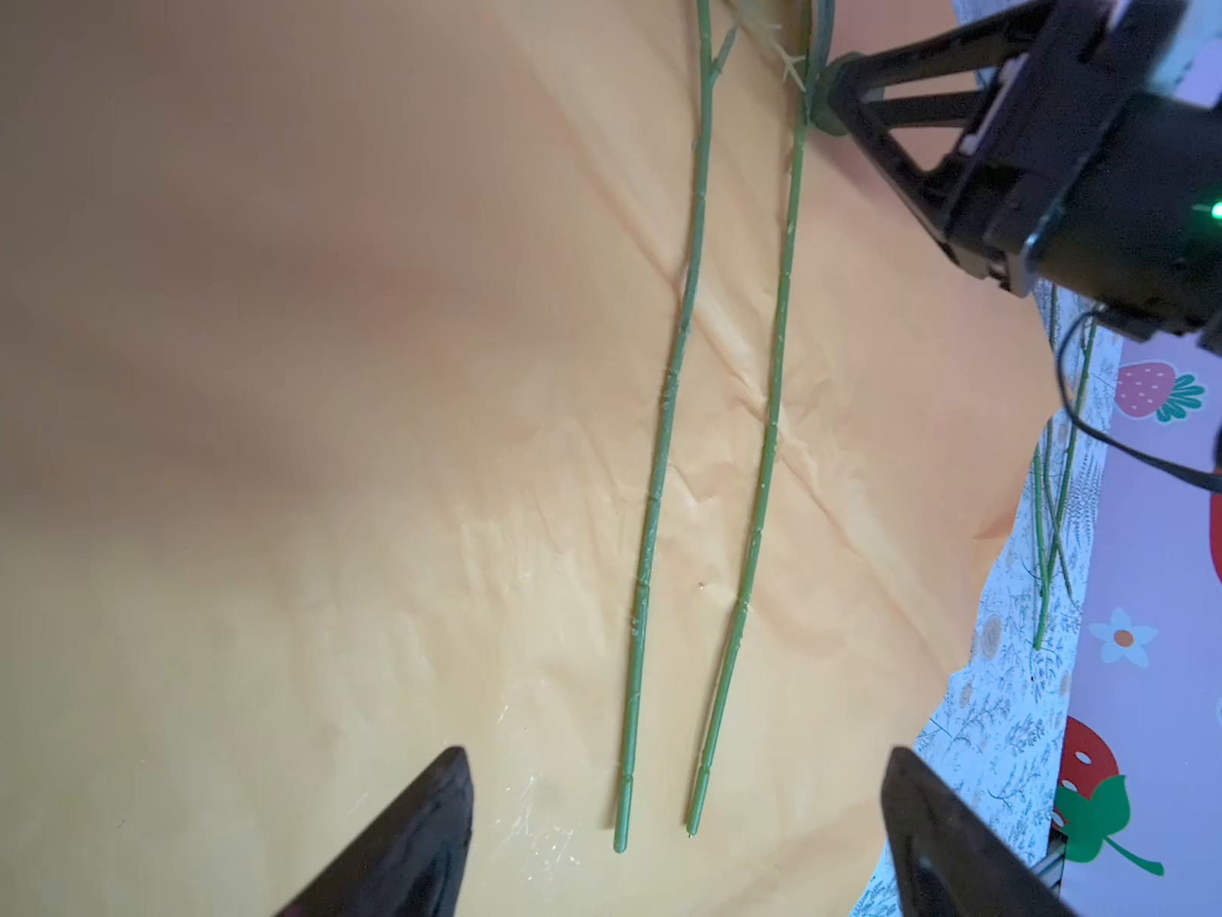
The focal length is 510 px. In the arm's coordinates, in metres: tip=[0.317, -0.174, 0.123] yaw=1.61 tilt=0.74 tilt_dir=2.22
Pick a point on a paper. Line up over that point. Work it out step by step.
Paper: pixel (327, 253)
Where the gripper would land: (487, 613)
Offset right in the image: about -0.043 m
Offset up in the image: about 0.109 m
Image right, in the arm's axes = (cos(yaw), sin(yaw)) = (cos(1.61), sin(1.61)) = (-0.039, 0.999)
Image up, in the arm's axes = (-sin(yaw), cos(yaw)) = (-0.999, -0.039)
Move = offset right * image right + offset up * image up = -0.043 * (-0.039, 0.999) + 0.109 * (-0.999, -0.039) = (-0.107, -0.047) m
Target = tip + move = (0.317, -0.174) + (-0.107, -0.047) = (0.210, -0.221) m
Distance to move = sqrt((-0.107)^2 + (-0.047)^2) = 0.117 m
Lined up already (within 0.02 m)? 0.117 >= 0.02, so no
